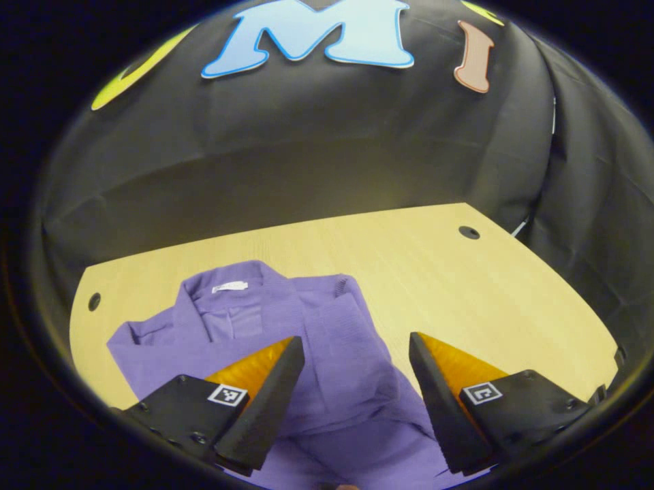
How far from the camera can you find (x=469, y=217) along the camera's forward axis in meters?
0.492

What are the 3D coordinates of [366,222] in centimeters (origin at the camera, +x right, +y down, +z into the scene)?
(8.7, -5.8, 47.1)

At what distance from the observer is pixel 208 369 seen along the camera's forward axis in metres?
0.170

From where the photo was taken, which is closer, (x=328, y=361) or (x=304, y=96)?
(x=328, y=361)

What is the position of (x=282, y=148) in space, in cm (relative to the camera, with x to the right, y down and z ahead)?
(-8.8, -20.2, 36.4)

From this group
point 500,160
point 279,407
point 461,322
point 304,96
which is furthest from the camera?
point 500,160

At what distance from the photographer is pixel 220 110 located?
279 millimetres

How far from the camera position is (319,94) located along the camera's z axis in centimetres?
30.2

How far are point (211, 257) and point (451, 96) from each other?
0.652m

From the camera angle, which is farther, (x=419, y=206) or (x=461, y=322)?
(x=419, y=206)

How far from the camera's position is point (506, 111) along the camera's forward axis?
1.129 feet

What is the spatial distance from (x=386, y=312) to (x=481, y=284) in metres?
0.183

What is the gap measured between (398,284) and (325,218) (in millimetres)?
252

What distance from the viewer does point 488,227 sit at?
1.468 ft

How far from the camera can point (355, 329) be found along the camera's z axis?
0.206 m

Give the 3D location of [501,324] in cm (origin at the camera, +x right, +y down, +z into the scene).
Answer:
(25.1, 13.3, 22.2)

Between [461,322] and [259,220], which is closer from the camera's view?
[461,322]

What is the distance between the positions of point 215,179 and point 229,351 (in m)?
0.341

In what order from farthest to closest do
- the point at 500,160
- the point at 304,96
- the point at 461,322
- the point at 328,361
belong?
the point at 500,160, the point at 304,96, the point at 461,322, the point at 328,361

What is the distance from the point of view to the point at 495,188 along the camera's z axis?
1.690 feet

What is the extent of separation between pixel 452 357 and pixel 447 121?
0.539 meters

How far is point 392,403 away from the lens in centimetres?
14.7

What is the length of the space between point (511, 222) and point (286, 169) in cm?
73.2
